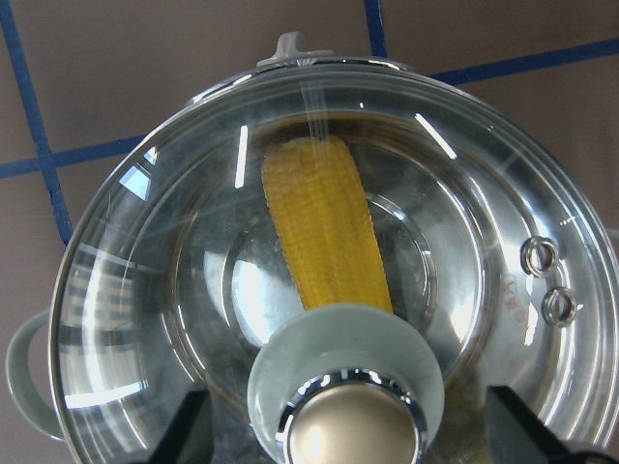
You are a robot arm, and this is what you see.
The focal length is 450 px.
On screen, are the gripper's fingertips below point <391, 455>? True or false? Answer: false
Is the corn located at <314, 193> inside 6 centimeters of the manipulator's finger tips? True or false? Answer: false
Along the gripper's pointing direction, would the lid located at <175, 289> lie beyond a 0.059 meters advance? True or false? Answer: true
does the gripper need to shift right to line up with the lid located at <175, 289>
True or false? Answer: false
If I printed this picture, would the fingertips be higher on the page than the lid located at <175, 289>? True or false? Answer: false
